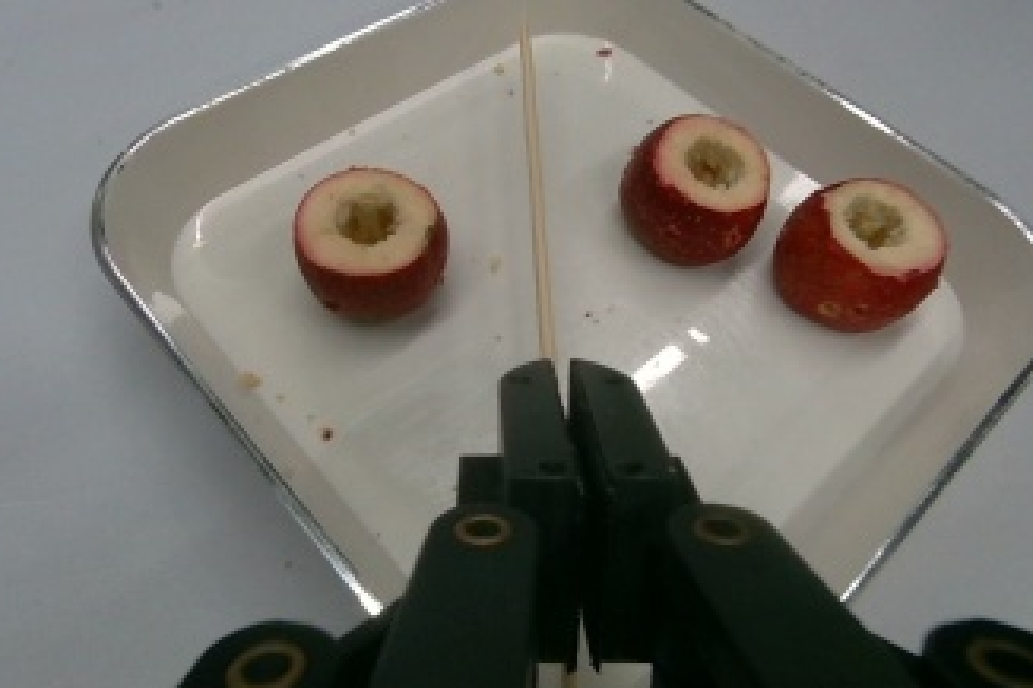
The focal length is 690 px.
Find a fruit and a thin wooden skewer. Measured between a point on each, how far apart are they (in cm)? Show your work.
Fruit: at (372, 229), depth ≈ 13.8 cm
Thin wooden skewer: at (527, 42), depth ≈ 18.3 cm
Offset across the image ≈ 6.9 cm
Depth offset = 18.3 − 13.8 = 4.5 cm
Distance = √(offset across the image² + depth offset²) = √(6.9² + 4.5²) = 8.2 cm
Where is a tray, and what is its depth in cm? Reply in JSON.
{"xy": [825, 426], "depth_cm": 13.4}
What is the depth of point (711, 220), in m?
0.136
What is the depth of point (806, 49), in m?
0.200
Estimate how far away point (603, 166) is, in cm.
16.5
